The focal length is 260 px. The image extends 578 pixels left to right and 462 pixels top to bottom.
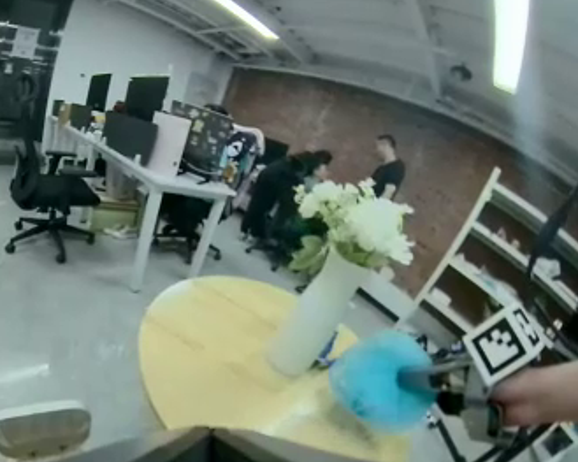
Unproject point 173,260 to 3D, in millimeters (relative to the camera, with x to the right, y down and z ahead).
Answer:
(-962, 228, 2070)

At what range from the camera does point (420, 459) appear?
131.0 cm

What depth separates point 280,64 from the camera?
4525mm

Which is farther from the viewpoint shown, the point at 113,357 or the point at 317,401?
the point at 113,357

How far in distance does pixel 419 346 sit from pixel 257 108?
505.2cm

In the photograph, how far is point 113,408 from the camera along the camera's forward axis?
72.3 cm

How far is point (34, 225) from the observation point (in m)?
1.483

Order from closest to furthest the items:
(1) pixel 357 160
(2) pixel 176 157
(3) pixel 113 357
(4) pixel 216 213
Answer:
(3) pixel 113 357
(2) pixel 176 157
(4) pixel 216 213
(1) pixel 357 160

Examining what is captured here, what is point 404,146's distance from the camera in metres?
3.574

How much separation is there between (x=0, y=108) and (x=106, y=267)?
11.426ft

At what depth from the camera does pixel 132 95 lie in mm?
1619

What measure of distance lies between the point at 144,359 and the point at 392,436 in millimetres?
485

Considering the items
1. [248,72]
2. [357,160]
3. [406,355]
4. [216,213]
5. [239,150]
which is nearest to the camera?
[406,355]

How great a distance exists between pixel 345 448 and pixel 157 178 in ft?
4.543

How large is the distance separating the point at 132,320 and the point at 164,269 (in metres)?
0.688

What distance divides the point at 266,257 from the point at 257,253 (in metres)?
0.113

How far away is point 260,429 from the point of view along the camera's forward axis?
31.1cm

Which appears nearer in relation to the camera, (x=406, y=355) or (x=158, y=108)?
(x=406, y=355)

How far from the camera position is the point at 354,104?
3.955m

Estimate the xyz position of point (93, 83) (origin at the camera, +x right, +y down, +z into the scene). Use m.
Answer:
(-1.781, -1.608, 2.102)

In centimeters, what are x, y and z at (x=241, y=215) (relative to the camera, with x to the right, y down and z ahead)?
(-76.2, -27.2, 437.2)

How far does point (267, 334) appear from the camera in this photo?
1.783 ft
